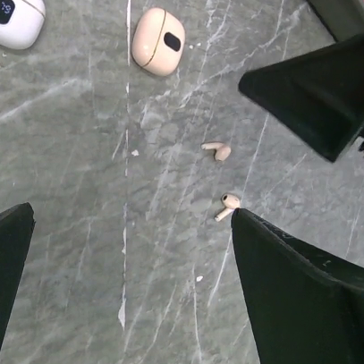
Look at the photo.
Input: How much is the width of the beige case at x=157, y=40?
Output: about 4.4 centimeters
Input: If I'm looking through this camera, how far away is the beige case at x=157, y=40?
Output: about 28.9 centimeters
